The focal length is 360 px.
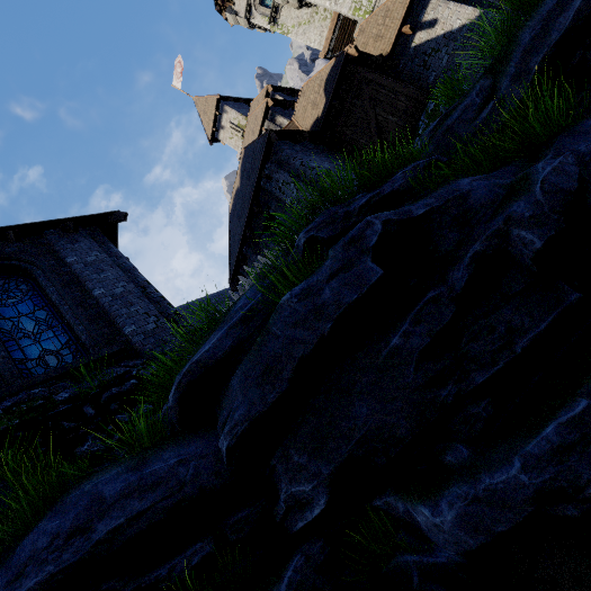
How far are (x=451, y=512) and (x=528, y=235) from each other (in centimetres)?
268

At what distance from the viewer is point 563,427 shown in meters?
3.09

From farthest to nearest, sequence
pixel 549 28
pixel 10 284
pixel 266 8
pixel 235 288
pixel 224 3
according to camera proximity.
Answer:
pixel 224 3, pixel 266 8, pixel 235 288, pixel 10 284, pixel 549 28

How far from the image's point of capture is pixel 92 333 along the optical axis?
801 centimetres

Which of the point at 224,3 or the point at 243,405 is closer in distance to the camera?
the point at 243,405

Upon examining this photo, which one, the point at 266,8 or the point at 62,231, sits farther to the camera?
the point at 266,8

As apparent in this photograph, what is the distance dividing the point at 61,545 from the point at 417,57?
18289 millimetres

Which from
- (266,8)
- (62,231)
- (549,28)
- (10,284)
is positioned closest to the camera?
(549,28)

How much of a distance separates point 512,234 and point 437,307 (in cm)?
109

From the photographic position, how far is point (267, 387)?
12.0 feet

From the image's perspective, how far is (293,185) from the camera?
13130mm

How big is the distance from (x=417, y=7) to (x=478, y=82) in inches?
458

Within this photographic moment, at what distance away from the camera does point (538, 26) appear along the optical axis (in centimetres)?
518

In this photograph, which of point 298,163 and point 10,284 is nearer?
point 10,284

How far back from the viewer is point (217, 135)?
3200cm

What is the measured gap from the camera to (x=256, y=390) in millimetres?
3701

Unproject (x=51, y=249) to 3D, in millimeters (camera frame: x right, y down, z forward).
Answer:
(-6806, -1279, 9797)

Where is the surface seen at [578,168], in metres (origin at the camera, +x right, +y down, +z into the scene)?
(3.04, -1.37, 3.97)

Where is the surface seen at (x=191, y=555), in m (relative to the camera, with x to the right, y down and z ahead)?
(-1.10, 2.74, 3.78)

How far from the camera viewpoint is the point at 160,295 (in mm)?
9763

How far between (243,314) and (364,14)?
4089cm

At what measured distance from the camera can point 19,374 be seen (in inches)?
285

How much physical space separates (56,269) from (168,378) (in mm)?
6057
